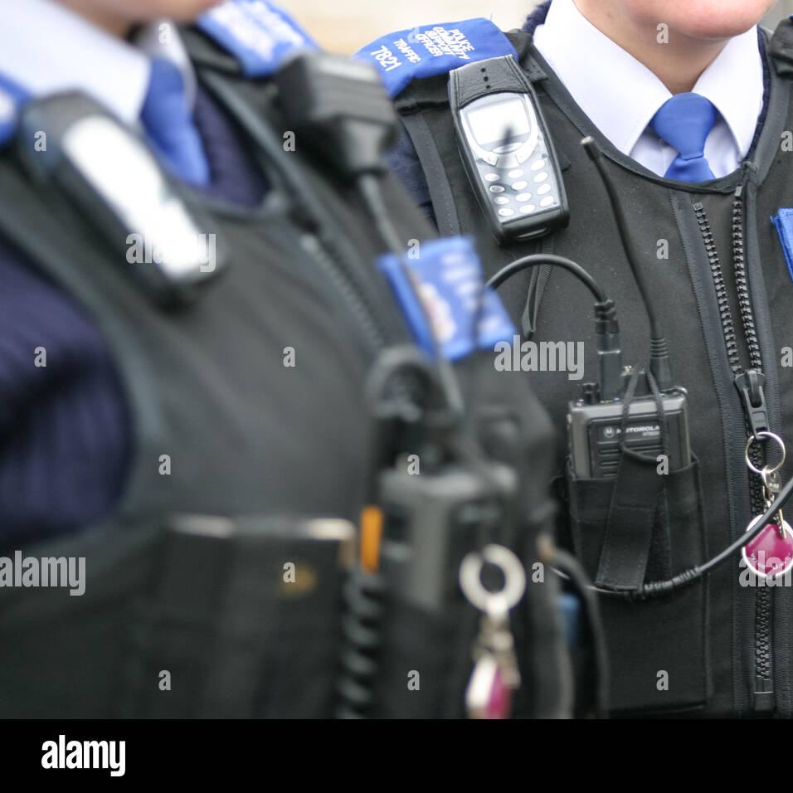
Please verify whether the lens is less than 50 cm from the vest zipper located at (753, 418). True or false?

false

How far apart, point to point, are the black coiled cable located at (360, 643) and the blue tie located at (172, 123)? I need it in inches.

11.1 in or so.

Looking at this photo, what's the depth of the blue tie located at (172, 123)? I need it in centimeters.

93.0 cm.

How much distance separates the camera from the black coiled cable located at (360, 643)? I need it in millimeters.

The depth is 891 mm.

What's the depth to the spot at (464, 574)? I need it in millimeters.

Close to 886 mm.

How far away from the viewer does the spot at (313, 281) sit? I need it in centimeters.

Approximately 91.6 cm.

